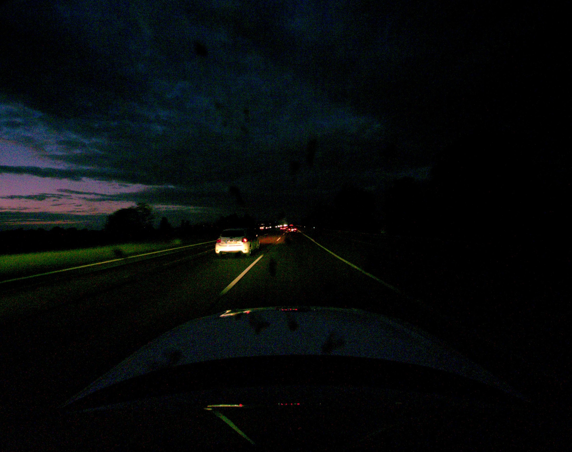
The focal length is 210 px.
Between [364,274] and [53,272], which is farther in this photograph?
[53,272]

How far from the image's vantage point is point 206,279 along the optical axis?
627 centimetres

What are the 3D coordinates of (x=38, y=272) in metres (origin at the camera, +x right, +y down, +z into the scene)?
(-9.15, 1.72, 7.78)

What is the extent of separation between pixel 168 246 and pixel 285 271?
44.3 feet

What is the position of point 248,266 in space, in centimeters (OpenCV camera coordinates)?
(-162, 159, 835)

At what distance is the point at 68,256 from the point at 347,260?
476 inches

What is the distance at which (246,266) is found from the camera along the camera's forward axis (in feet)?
26.7

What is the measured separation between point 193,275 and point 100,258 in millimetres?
7565

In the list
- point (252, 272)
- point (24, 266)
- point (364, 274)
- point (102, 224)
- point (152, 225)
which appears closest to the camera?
point (364, 274)

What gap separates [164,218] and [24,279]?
181ft

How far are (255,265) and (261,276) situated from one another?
1929 millimetres

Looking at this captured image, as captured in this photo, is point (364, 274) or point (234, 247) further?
point (234, 247)

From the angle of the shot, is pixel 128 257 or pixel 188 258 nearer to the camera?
pixel 188 258

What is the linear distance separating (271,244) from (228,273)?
10607 mm

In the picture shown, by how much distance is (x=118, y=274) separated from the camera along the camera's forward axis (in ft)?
19.0

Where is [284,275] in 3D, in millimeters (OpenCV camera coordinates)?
(-182, 1537, 6567)

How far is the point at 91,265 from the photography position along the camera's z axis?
9.11 meters

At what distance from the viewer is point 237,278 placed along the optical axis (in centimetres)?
630

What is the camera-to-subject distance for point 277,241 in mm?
22103

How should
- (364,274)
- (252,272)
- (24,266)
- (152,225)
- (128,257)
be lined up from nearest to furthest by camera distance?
(364,274), (252,272), (24,266), (128,257), (152,225)

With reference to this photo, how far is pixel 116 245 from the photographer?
471 inches

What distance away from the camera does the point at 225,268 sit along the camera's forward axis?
26.3 feet

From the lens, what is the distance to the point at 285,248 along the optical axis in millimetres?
14872
